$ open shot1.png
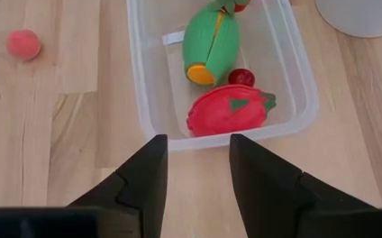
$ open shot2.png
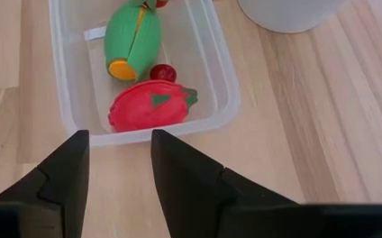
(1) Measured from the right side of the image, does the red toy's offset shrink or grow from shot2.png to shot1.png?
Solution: shrink
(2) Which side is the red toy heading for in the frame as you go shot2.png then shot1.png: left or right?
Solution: right
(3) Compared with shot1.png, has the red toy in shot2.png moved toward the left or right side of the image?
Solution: left
